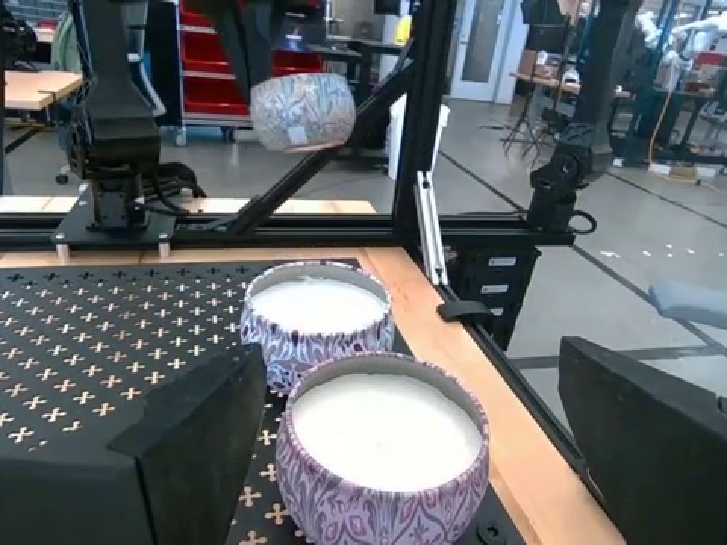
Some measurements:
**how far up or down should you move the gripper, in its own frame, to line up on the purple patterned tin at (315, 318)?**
Go 2.7 cm down.

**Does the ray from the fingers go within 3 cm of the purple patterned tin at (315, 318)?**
No

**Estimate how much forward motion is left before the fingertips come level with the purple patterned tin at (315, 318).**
That'd be 8.1 cm.

